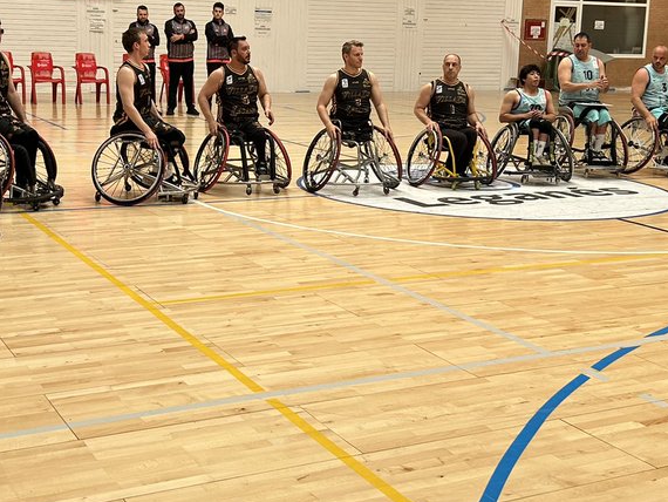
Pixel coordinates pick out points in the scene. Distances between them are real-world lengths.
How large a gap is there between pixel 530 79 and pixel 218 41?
19.2 feet

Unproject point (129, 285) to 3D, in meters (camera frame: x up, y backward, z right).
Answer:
(-0.18, -5.46, -1.10)

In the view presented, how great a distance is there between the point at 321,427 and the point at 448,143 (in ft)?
18.7

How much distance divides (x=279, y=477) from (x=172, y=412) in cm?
65

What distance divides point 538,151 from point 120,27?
916 cm

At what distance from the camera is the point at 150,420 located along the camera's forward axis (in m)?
3.67

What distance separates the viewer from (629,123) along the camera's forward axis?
10.5 meters

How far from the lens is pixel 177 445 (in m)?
3.48

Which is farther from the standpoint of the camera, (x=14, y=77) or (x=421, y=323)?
(x=14, y=77)

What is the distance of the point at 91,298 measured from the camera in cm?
519

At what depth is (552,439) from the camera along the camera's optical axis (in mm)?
3669

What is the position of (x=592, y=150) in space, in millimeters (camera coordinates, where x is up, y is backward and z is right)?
(1022, -10477, 2612)

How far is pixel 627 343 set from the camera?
15.8 ft

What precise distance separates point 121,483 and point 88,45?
14.4 m

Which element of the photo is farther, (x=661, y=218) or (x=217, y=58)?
(x=217, y=58)

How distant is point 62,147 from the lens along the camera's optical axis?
10848 mm

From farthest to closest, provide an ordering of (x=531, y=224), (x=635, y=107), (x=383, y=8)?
(x=383, y=8) > (x=635, y=107) > (x=531, y=224)

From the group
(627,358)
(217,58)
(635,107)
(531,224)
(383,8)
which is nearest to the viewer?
(627,358)

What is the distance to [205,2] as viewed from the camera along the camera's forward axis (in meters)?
17.3

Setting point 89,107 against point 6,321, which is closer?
point 6,321

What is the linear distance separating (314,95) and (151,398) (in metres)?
14.9

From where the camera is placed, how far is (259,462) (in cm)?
337

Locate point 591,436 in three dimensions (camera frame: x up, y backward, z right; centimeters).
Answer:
(-65, -370, 91)
